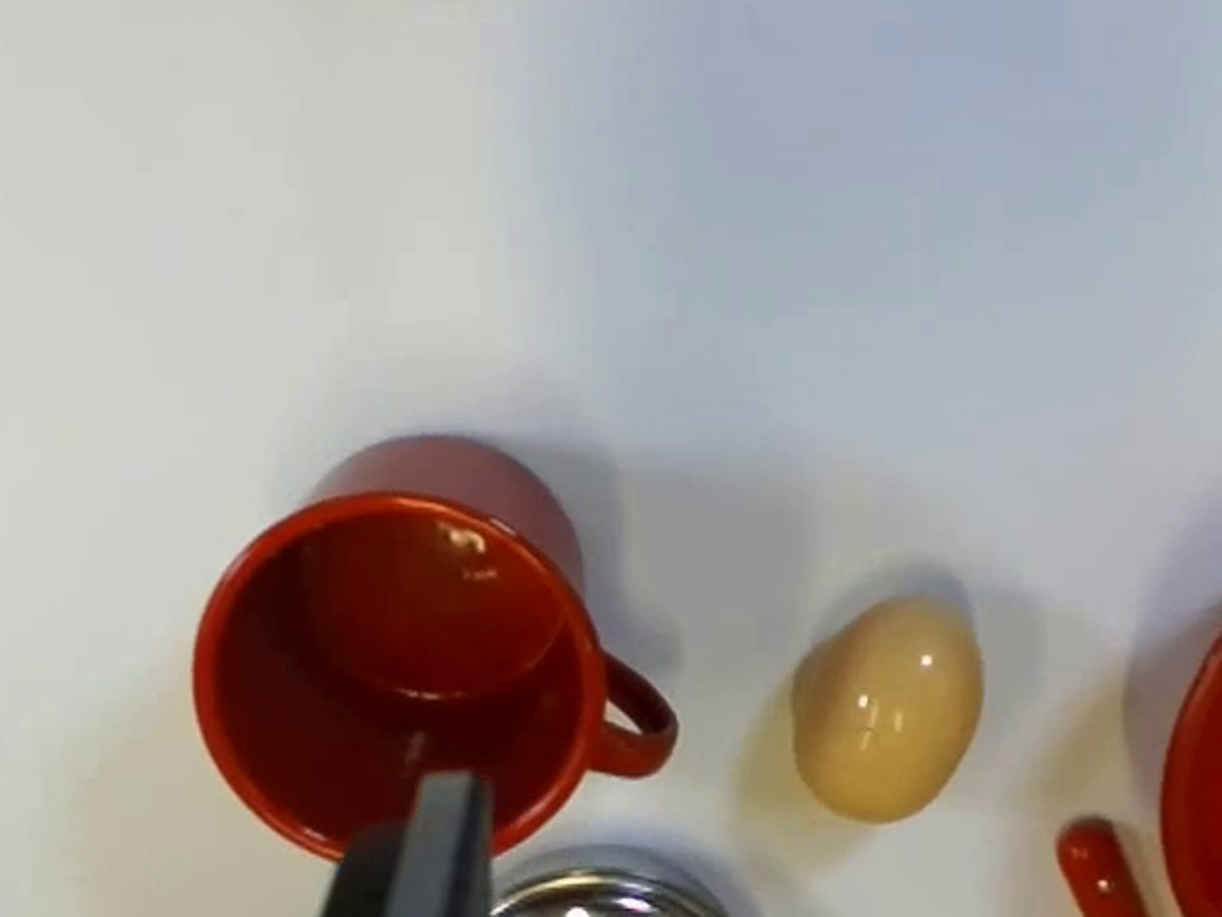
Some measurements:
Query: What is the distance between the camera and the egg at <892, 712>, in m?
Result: roughly 0.382 m
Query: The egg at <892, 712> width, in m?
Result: roughly 0.058 m
